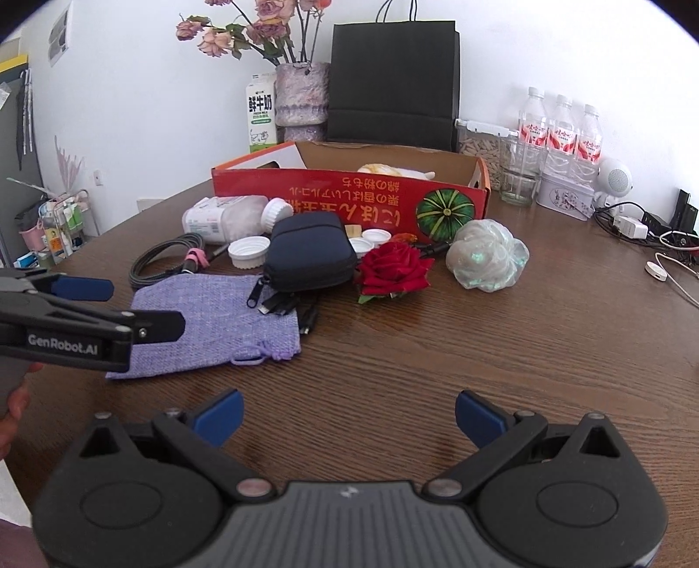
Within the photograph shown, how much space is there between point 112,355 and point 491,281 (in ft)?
0.872

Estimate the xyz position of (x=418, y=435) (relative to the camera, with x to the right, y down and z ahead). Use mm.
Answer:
(35, 63, 161)

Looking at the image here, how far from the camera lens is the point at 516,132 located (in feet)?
1.542

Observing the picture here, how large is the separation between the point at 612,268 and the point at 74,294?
0.579 m

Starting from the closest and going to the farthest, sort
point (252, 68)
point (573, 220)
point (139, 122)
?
point (573, 220) → point (252, 68) → point (139, 122)

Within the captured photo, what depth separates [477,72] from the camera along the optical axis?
502 mm

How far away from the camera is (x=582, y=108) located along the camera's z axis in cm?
43.4

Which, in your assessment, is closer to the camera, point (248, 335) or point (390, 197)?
point (248, 335)

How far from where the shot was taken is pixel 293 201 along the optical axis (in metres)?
0.352

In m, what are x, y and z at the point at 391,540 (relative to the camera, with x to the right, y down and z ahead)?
(0.006, 0.036, 0.042)

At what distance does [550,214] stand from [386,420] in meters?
0.495

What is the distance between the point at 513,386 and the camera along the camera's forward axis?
185mm

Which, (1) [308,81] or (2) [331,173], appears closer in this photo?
(2) [331,173]

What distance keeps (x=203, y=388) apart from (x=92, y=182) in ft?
5.887

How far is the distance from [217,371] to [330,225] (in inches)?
6.44

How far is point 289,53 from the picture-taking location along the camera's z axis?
506mm

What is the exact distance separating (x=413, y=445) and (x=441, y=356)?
0.070 metres

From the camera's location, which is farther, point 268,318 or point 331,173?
point 331,173

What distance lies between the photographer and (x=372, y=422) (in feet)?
0.551

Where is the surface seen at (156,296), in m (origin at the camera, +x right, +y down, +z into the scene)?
(-0.159, -0.015, 0.231)

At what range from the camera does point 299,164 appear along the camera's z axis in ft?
1.778

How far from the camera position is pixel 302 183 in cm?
33.4

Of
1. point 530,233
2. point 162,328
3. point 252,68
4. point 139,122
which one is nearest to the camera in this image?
point 162,328
